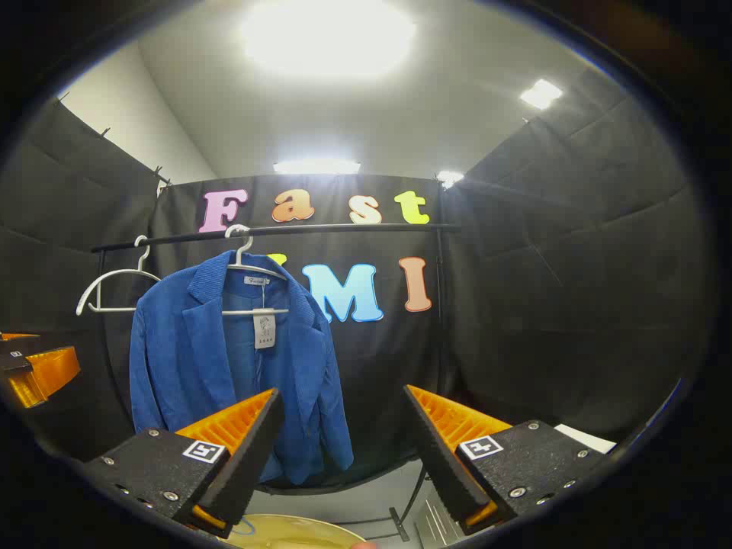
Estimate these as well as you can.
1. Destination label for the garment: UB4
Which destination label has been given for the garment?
The destination label given for the garment is UB4.
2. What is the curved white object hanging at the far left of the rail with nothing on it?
A clothes hanger.
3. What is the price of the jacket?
The photo cannot tell that.
4. Distance from the point at x=284, y=98 to the spot at x=278, y=229?
about 2.24 m
5. How far is the spot at x=278, y=229 from me, looking through this camera?
about 0.44 m
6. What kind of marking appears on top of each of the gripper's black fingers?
A black-and-white square marker.
